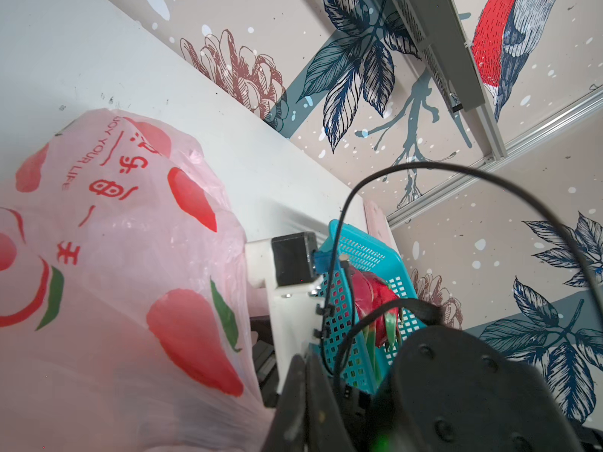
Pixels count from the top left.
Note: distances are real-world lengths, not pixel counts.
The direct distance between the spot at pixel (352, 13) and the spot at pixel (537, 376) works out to 61 cm.
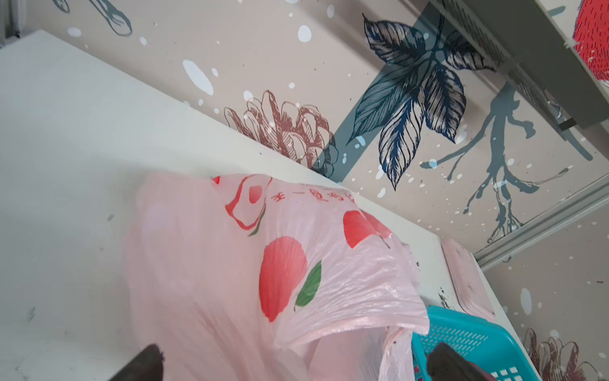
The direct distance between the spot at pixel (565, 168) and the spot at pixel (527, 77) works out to 48 cm.
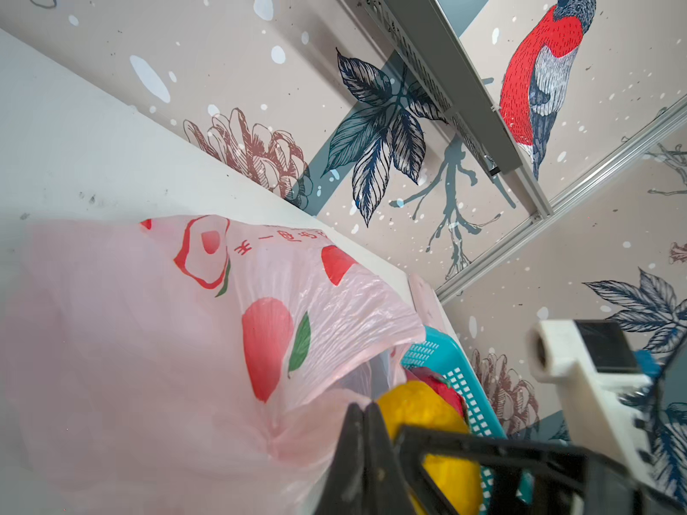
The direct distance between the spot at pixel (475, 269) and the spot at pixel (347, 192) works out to 54 cm.
